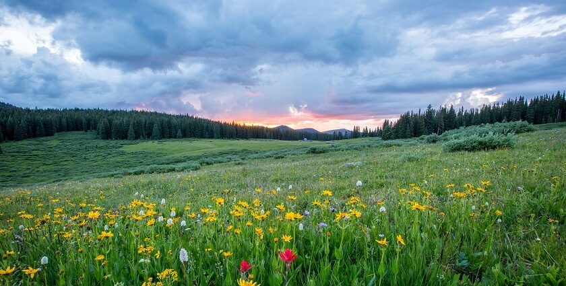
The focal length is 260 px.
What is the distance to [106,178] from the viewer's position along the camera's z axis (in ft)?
93.6

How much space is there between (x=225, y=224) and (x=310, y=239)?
1.30m

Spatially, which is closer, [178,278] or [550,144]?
[178,278]

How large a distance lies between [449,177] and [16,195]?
20110mm

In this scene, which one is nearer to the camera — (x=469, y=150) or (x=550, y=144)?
(x=550, y=144)

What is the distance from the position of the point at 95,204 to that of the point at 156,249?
7.60m

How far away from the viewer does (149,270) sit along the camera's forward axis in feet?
7.60

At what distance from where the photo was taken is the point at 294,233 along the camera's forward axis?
104 inches

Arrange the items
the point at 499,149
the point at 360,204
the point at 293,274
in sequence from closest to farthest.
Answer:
the point at 293,274, the point at 360,204, the point at 499,149

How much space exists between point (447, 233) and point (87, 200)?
12.1 m

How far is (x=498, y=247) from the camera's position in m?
2.72

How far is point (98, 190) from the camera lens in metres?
14.1

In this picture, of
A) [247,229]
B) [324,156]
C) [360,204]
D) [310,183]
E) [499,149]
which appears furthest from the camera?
[324,156]

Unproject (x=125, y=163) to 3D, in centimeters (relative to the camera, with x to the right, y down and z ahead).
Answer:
(-3588, 476, 5944)

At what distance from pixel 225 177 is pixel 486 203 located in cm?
1167

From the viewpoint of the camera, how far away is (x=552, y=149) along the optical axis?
1066 cm

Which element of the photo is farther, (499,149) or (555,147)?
(499,149)

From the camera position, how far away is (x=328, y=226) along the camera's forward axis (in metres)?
3.20

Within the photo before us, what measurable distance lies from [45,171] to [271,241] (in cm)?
7321

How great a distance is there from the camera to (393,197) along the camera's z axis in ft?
17.7

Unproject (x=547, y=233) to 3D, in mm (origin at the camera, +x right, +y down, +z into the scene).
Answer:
(3135, 1070, 3090)

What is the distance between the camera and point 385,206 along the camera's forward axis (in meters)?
4.35

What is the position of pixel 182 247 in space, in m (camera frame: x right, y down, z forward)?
(-1.04, 1.09, 2.72)
